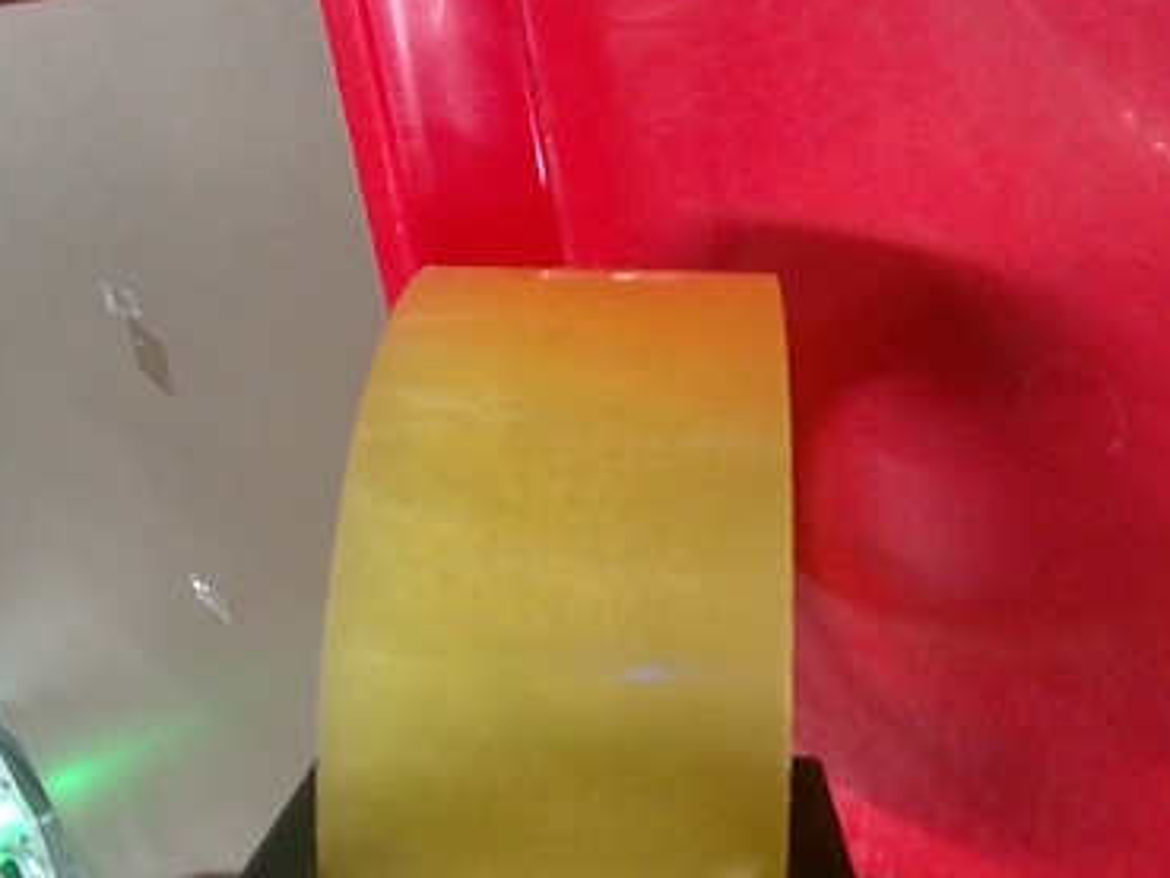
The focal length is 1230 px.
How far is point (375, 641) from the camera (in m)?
0.13
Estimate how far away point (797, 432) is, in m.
0.22
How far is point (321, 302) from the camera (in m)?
0.34
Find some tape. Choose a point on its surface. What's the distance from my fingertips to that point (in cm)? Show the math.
Where the fingertips would meet: at (577, 822), depth ≈ 16.4 cm
Tape: at (556, 626), depth ≈ 13.1 cm
Ahead = object depth - fingertip depth = 13.1 - 16.4 = -3.3 cm
Right of the fingertips ≈ 0.0 cm
Down from the fingertips ≈ -3.3 cm
Total distance = √(ahead² + right² + down²) = √((-3.3)² + 0.0² + (-3.3)²) = 4.7 cm
